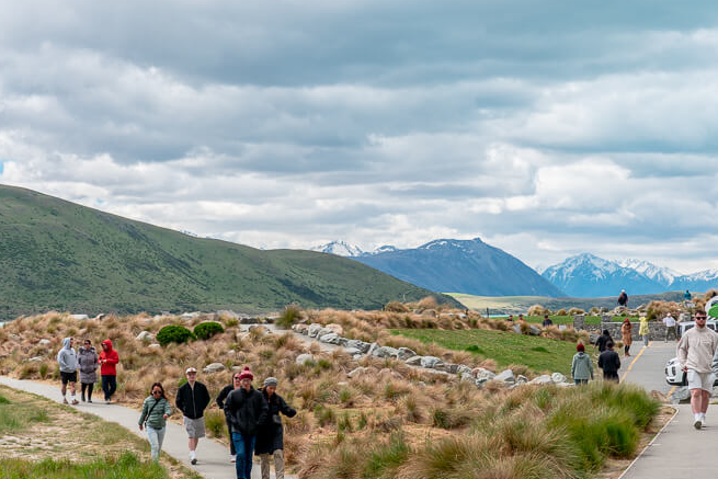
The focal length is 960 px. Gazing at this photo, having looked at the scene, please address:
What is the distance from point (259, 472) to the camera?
17.3 metres

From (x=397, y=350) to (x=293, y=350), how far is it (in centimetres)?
408

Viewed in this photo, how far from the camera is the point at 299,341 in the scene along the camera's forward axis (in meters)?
37.6

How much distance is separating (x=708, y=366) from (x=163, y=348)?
25573 millimetres

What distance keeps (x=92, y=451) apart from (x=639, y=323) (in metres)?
44.8

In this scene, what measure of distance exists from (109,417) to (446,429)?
871 cm

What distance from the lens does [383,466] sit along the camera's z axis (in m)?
14.6

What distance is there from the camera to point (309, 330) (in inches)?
1610

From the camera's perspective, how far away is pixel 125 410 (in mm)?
26104

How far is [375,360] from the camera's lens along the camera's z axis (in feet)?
112

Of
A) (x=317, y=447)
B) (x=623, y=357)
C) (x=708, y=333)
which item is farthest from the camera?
(x=623, y=357)

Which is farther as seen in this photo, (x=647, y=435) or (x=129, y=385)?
(x=129, y=385)

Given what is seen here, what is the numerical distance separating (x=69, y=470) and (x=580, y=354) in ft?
47.9

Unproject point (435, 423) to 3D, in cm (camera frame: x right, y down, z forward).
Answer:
(178, 429, 2247)

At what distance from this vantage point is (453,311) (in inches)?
2116

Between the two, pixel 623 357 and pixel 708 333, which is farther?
pixel 623 357

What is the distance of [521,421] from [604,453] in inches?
52.1

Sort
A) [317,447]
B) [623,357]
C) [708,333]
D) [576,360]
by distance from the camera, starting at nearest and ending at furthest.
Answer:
[708,333] → [317,447] → [576,360] → [623,357]

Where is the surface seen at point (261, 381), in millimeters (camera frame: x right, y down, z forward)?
(-2971, 4340, 29318)

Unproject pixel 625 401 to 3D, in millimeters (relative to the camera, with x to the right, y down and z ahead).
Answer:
(4980, 3035, 18075)

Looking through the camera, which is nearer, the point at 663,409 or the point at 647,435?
the point at 647,435

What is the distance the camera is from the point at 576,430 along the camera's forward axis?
14.5m

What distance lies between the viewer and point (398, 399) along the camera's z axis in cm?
2618
